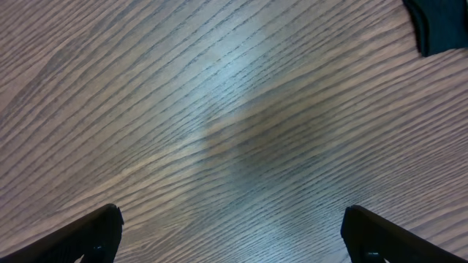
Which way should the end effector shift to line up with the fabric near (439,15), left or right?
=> The fabric near (439,15)? right.
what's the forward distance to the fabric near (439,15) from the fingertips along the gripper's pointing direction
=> 11.9 centimeters or so.
